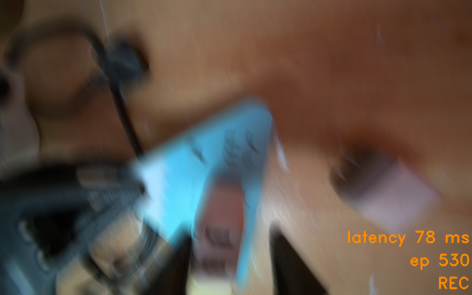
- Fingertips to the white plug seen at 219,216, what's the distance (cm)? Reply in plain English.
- The gap is 1.8 cm.
